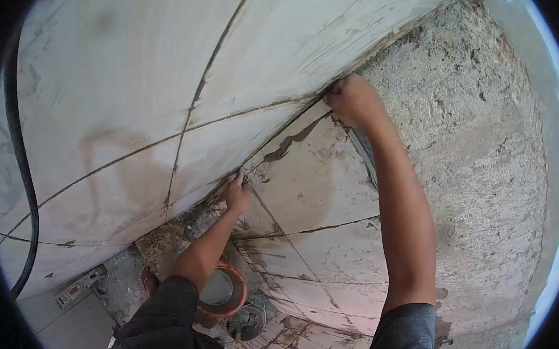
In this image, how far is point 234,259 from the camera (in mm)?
1140

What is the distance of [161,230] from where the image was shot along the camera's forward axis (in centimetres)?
89.1

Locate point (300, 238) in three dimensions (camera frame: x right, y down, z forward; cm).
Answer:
(7.0, 21.6, 63.8)

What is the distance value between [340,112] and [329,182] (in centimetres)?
20.0

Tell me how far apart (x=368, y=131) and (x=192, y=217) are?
1.039 m

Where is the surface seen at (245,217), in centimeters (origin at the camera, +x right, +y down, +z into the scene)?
(-14.6, 18.4, 82.5)

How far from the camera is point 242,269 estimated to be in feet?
3.666

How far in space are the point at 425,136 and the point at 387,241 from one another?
0.196 m

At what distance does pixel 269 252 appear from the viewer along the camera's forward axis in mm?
858

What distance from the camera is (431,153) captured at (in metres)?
0.274

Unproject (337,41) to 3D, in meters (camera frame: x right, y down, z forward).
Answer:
(0.057, -0.134, 0.157)

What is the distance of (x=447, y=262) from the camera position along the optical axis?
0.316 m

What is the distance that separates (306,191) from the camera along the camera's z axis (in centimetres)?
51.3

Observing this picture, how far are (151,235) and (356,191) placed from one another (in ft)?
3.287

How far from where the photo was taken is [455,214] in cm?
27.7

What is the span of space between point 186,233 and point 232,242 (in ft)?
0.930

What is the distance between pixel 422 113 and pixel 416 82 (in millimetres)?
55

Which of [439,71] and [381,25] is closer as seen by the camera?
[381,25]

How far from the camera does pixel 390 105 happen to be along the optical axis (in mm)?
295
